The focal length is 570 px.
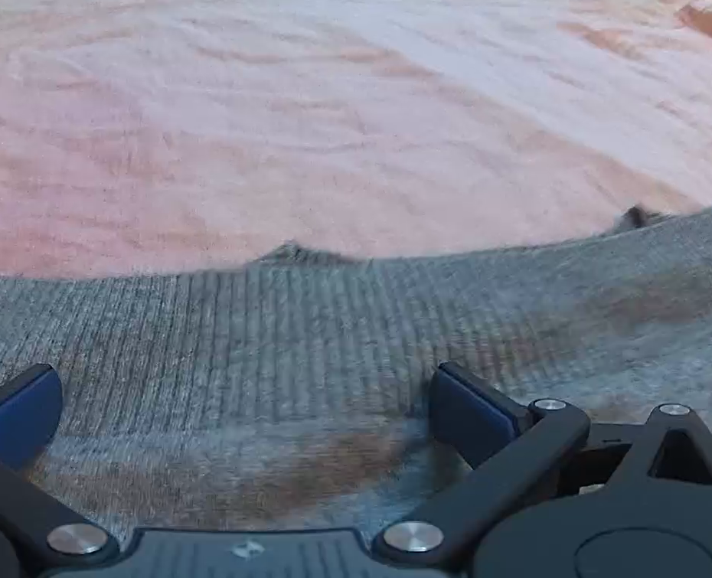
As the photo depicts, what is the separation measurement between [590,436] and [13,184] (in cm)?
21.9

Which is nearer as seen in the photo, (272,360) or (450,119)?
(272,360)

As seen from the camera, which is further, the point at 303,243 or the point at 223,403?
the point at 303,243

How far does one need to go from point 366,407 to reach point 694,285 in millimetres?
148

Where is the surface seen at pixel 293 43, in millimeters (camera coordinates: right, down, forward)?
(-33, -143, 312)

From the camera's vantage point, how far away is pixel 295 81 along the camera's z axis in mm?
281

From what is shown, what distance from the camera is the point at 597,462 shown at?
0.303 feet

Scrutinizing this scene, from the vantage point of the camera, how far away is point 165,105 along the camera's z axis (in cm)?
25.2

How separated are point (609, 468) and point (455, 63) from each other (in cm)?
27.8

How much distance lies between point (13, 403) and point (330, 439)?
0.072 m

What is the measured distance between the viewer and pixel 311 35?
0.322m

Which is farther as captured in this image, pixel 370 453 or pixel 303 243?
pixel 303 243

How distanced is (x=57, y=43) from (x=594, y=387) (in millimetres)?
335

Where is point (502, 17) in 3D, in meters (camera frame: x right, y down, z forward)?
(0.121, -0.202, 0.396)

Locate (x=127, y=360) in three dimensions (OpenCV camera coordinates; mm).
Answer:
(-62, 21, 147)

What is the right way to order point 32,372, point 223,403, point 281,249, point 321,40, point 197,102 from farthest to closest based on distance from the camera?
point 321,40 → point 197,102 → point 281,249 → point 223,403 → point 32,372

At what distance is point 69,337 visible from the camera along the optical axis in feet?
0.484

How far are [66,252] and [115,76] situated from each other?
0.136m

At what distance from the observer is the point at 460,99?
288mm

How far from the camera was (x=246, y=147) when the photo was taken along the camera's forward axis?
235 millimetres

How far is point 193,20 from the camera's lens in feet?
1.064

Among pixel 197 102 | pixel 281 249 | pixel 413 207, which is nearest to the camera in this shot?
pixel 281 249

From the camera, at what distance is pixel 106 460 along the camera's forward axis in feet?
0.391
